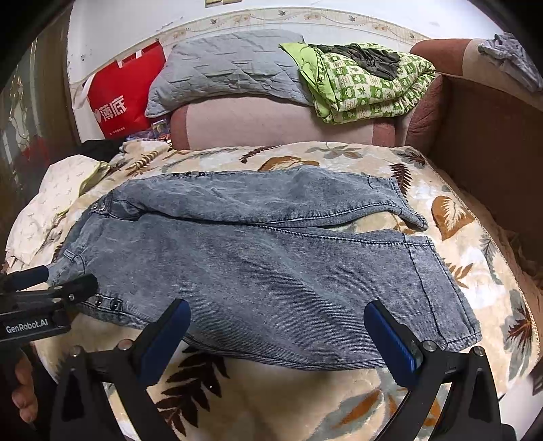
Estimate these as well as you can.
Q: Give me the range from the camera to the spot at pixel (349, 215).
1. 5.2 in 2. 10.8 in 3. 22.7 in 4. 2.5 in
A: 2
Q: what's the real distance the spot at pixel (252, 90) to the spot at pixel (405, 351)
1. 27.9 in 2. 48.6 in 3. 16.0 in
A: 1
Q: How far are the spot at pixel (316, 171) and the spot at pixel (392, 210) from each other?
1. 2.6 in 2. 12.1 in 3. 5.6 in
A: 3
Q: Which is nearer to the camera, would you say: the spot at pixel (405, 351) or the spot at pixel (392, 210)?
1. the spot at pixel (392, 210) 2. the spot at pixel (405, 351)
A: 2
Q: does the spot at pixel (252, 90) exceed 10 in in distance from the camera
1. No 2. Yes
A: 2
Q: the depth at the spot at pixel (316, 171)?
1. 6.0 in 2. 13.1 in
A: 2
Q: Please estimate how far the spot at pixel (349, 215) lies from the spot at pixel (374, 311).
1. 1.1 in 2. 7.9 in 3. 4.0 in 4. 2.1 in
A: 2
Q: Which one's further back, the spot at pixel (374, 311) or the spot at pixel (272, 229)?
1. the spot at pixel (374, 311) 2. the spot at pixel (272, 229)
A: 2
